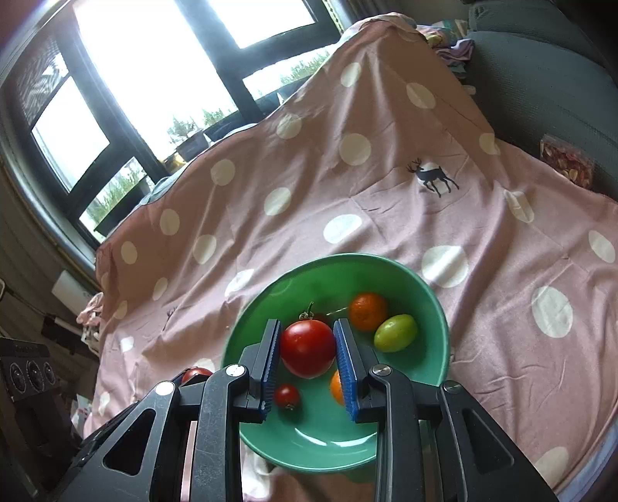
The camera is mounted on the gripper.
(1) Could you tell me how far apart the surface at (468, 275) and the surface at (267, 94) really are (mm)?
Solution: It's about 1261 millimeters.
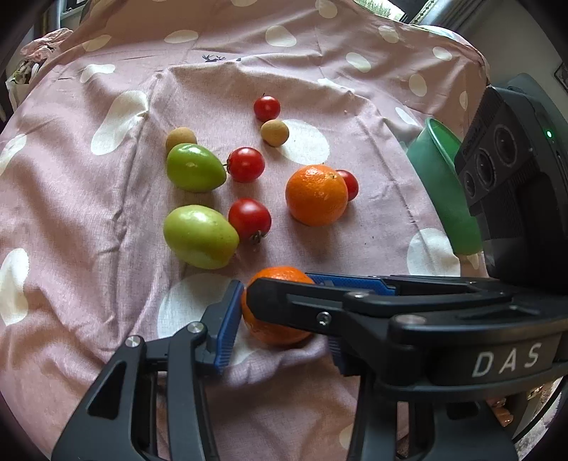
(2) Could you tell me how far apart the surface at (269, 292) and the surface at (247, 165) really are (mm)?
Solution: It's about 103 millimeters.
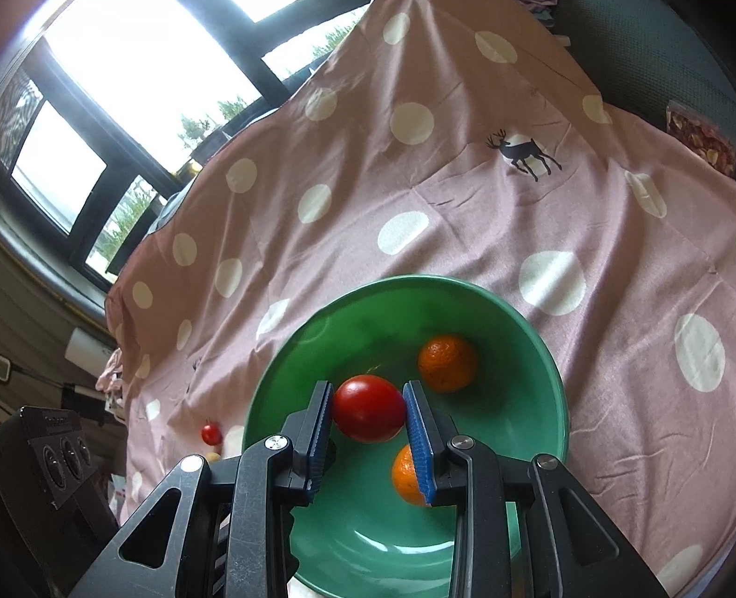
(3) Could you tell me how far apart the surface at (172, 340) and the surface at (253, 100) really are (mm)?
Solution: It's about 984 millimeters.
